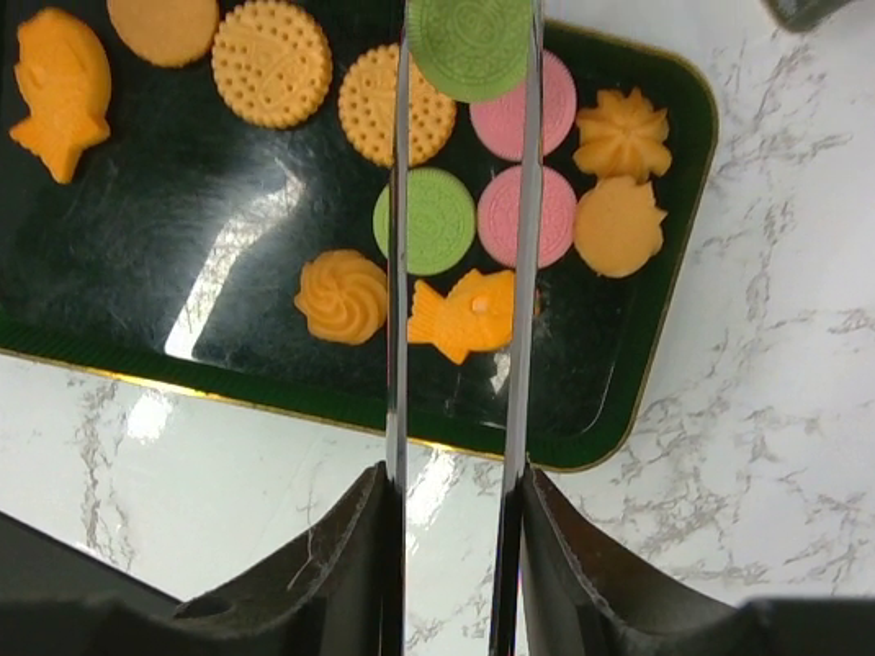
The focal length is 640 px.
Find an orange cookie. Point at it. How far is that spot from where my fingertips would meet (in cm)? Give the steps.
Where the fingertips would meet: pixel (453, 483), depth ≈ 14.9 cm
Orange cookie: pixel (273, 64), depth ≈ 25.7 cm
Forward = object depth − fingertip depth = 25.7 − 14.9 = 10.8 cm
Right of the fingertips ≈ -7.4 cm
Down from the fingertips ≈ -15.5 cm
Straight-line distance = √(forward² + right² + down²) = √(10.8² + (-7.4)² + (-15.5)²) = 20.3 cm
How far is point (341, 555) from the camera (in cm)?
9.3
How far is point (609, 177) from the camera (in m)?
0.27
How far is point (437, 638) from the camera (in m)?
0.34
